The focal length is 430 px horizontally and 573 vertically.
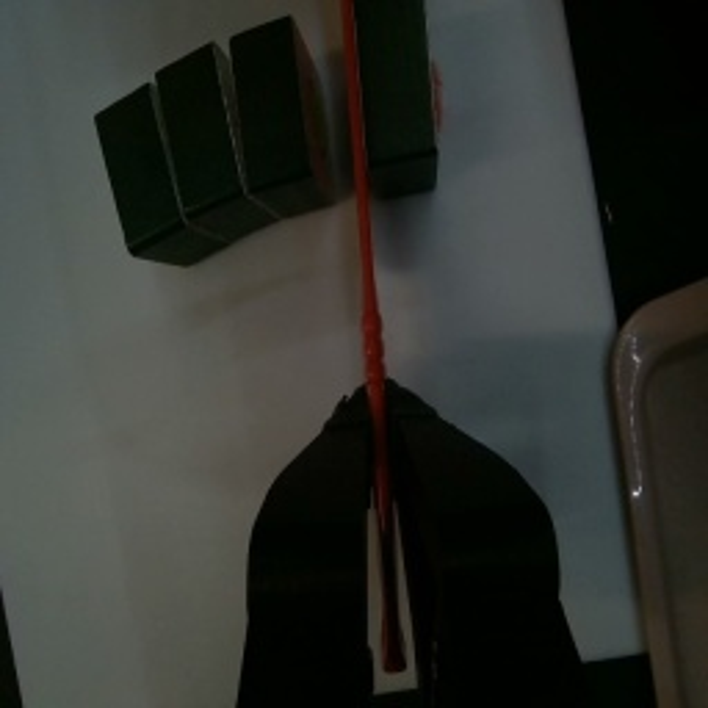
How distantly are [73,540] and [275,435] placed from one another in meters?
0.096

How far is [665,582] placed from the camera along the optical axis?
0.449ft

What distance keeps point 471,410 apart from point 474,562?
80 millimetres

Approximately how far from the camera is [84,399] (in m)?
0.174

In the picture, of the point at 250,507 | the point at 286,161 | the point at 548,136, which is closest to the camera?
the point at 286,161

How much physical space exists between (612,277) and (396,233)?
71mm

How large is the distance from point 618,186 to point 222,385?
0.476 ft

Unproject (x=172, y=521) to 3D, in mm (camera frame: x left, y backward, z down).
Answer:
(72, -168, 49)

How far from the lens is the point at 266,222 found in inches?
5.86

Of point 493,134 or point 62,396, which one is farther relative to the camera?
point 62,396

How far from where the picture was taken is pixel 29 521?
0.593ft

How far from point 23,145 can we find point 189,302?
0.089m

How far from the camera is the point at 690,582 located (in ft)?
0.447

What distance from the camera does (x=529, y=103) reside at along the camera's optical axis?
14.1 centimetres

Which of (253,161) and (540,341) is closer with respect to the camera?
(253,161)

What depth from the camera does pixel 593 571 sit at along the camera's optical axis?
14.2 centimetres

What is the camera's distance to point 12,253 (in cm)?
17.8

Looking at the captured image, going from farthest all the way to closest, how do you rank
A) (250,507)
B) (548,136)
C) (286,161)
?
(250,507) → (548,136) → (286,161)

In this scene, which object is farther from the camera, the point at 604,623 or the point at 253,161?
the point at 604,623

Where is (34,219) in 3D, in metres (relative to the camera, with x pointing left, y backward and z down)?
(0.132, -0.176, -0.041)

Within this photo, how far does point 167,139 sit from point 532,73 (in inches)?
4.53

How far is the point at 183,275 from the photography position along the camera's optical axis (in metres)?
0.164

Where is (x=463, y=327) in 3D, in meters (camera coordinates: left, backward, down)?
(-0.036, -0.147, -0.007)
